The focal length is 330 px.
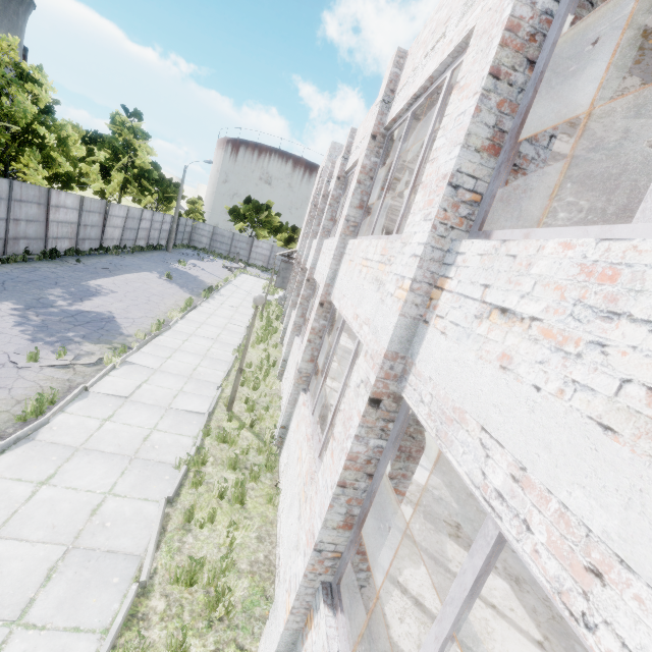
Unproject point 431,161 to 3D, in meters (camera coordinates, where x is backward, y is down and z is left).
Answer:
(-2.89, -1.46, -0.93)

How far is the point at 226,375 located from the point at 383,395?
9257 mm

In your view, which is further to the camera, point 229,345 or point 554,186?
point 229,345

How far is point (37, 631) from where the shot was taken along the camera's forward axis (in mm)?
3727

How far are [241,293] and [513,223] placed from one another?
2455 centimetres

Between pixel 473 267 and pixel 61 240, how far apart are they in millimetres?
25599

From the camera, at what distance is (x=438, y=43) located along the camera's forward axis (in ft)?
14.2

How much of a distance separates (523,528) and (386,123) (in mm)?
6778

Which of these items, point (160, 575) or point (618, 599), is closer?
point (618, 599)

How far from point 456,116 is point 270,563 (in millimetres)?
6499

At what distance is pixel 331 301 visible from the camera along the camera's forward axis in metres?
7.18

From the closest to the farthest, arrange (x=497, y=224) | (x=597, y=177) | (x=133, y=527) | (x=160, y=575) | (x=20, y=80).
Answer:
(x=497, y=224) < (x=160, y=575) < (x=133, y=527) < (x=597, y=177) < (x=20, y=80)

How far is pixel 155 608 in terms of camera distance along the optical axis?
427cm

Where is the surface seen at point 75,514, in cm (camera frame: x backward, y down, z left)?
(-512, 297, 393)

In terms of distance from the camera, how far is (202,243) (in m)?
47.6

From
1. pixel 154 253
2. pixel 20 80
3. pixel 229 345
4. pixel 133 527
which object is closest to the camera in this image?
pixel 133 527

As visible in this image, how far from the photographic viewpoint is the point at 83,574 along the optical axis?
14.4 ft

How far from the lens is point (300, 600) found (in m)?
3.34

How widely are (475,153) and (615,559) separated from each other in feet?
8.09

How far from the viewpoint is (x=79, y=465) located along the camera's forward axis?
19.8 ft

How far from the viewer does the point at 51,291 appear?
13.8 meters

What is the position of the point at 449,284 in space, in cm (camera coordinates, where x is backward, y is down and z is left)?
(-242, -31, -92)

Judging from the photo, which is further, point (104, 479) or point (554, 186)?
point (554, 186)
